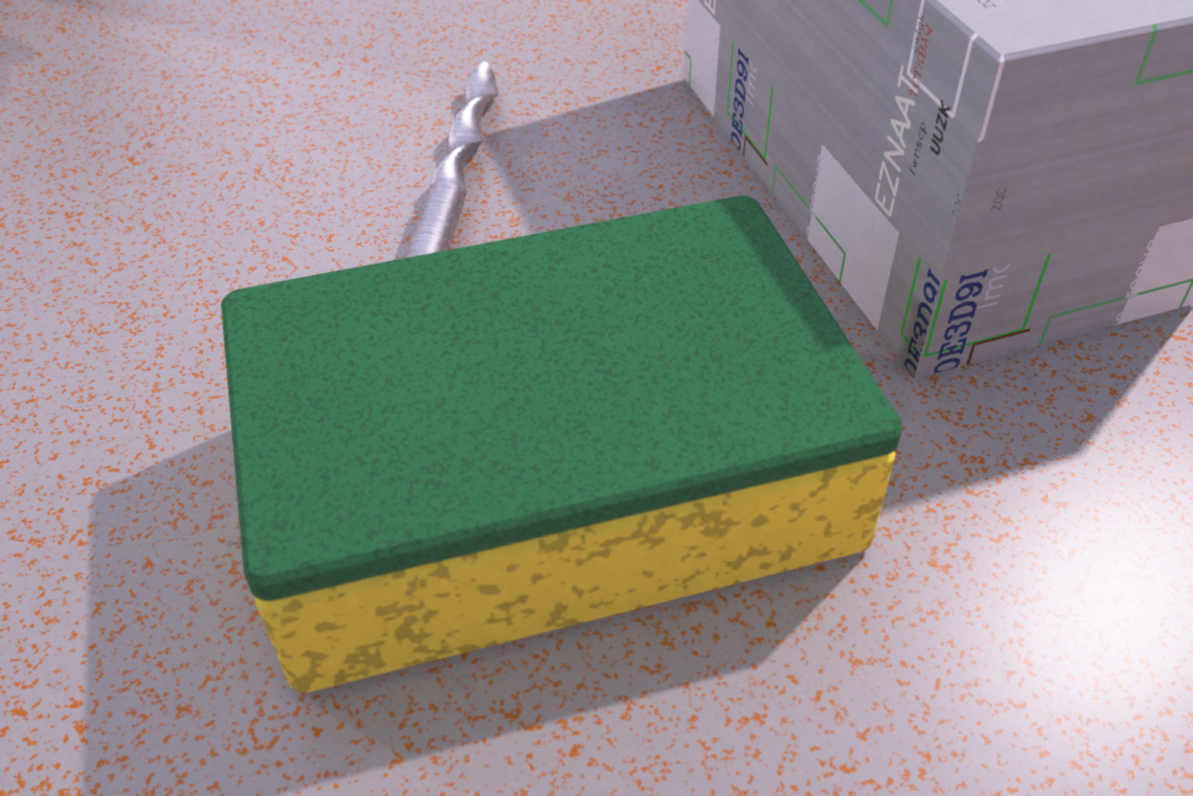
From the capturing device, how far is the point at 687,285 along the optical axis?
0.676 ft

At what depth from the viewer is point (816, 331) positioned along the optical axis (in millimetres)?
197

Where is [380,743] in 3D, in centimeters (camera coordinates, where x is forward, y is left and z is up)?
(18.0, 3.4, -5.5)

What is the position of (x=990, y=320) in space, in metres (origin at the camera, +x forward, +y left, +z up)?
(0.229, -0.080, 0.016)

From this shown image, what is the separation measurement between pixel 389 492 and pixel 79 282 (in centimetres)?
13.1

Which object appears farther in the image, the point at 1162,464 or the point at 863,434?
the point at 1162,464

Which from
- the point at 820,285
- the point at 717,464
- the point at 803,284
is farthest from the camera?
the point at 820,285

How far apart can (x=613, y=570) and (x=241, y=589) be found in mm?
68

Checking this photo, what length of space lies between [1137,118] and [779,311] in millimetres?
73

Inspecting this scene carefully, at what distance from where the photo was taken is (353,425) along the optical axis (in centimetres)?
18.3

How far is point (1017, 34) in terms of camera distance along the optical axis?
0.187 metres

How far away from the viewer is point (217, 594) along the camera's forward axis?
200 mm

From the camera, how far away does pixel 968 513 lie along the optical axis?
0.211m

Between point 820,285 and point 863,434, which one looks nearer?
point 863,434

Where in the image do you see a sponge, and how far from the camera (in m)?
(541, 435), 0.181 m

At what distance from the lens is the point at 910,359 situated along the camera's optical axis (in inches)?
9.21

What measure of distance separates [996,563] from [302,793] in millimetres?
125

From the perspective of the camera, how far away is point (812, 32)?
0.240 meters
